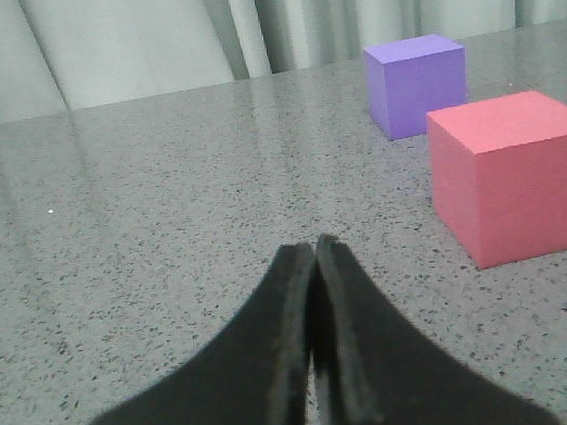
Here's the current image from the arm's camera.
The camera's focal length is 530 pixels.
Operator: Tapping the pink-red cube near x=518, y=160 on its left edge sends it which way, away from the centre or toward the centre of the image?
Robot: away from the centre
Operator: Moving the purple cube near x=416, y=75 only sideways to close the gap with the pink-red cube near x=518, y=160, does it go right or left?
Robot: right
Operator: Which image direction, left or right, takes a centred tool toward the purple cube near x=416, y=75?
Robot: right
